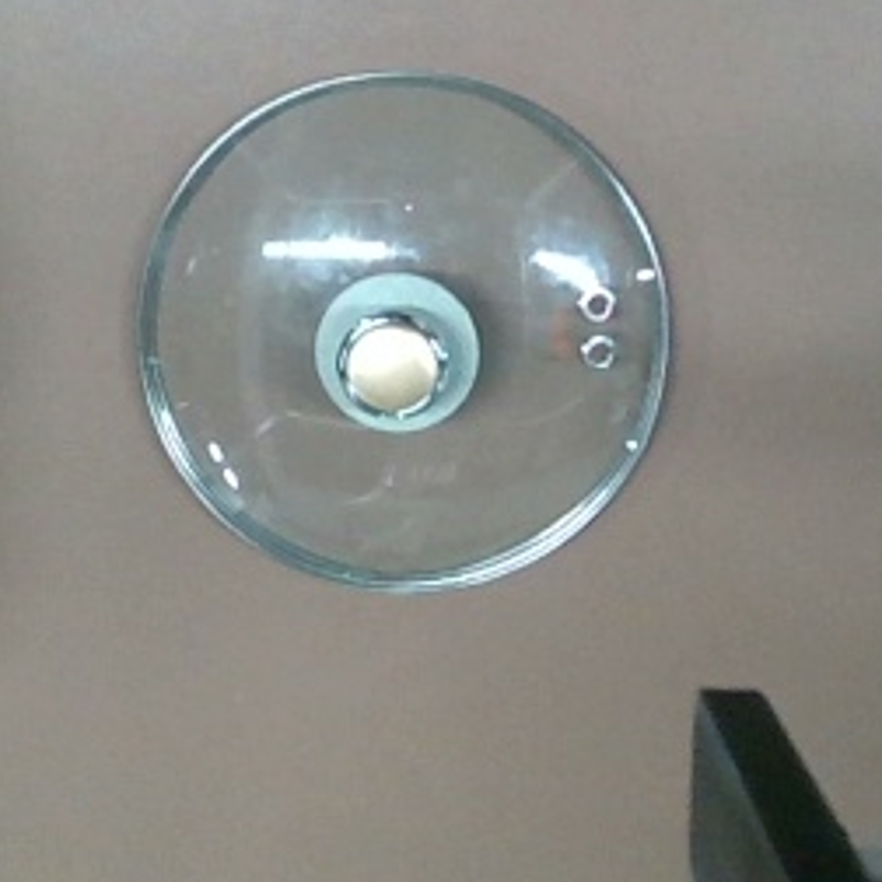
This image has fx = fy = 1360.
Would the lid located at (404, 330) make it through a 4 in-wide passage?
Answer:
No.
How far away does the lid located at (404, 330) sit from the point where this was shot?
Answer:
560 mm.
